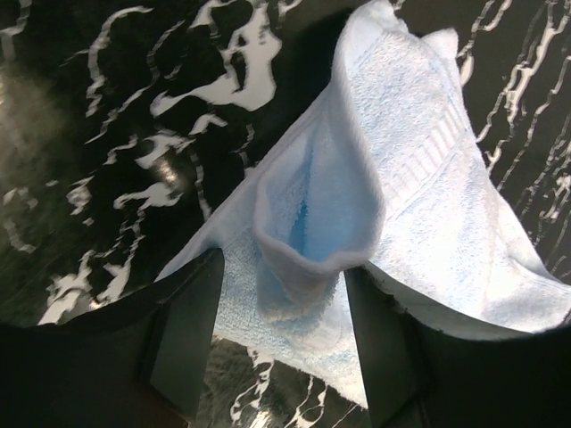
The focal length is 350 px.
the towel near (316, 211) left-right offset - 1.4 centimetres right
viewer distance to the towel near (316, 211) - 14.8 centimetres
